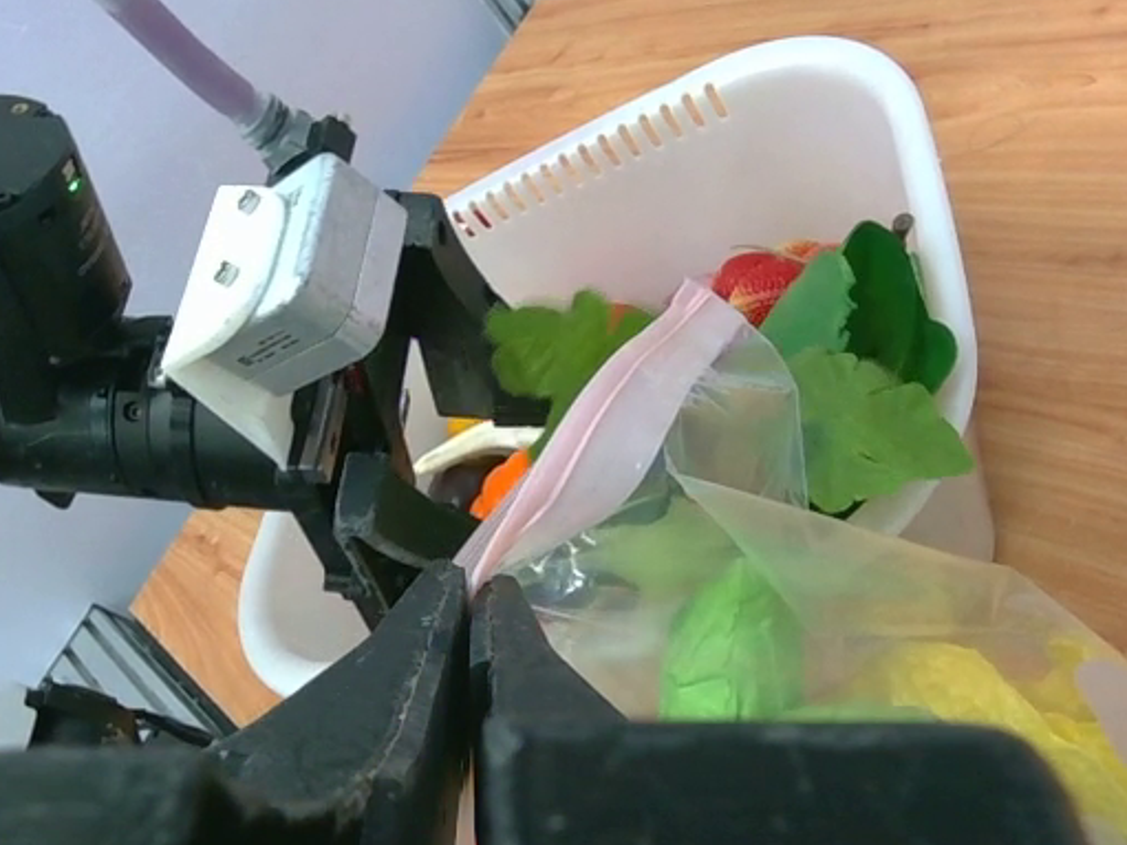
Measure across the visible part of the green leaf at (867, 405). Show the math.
True size ~ 4.2 cm
Edges: (853, 357), (894, 490)
Size in the image = sqrt((894 - 853)**2 + (490 - 357)**2) = 139 px
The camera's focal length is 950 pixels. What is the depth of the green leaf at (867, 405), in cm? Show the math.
Distance from the camera = focal length * true size / size in the image = 950 * 4.2 / 139 = 28.7 cm
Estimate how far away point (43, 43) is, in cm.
73.0
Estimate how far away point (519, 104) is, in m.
0.85
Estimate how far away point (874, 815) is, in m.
0.03
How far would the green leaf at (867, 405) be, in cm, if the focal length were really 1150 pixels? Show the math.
Distance from the camera = focal length * true size / size in the image = 1150 * 4.2 / 139 = 34.7 cm
